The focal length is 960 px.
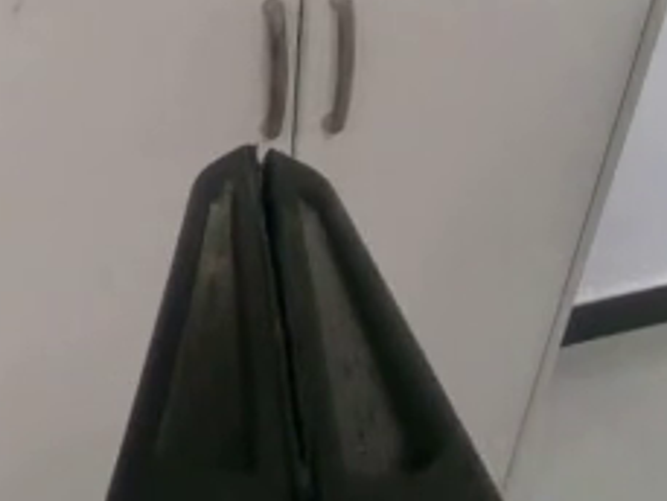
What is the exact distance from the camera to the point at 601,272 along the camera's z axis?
1.516 metres

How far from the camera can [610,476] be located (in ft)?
4.487

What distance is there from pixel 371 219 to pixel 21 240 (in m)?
0.285

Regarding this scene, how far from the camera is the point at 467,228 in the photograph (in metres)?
0.854

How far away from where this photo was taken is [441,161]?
78.9cm

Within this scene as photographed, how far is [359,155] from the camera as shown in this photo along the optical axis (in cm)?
75.0

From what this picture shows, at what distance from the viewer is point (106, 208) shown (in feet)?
2.255

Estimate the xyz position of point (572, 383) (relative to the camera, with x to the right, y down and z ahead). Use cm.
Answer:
(33.7, 19.0, 145.0)

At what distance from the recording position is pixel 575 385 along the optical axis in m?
1.451

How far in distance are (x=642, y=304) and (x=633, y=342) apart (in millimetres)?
77

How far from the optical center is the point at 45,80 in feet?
1.972

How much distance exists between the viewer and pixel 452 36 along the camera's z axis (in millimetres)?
713

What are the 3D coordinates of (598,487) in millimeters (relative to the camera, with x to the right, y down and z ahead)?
(347, 317, 1353)

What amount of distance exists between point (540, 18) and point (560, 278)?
295 millimetres

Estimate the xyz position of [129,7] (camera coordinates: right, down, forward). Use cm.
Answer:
(-13.1, -15.6, 59.3)

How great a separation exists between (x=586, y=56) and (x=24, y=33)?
439 mm
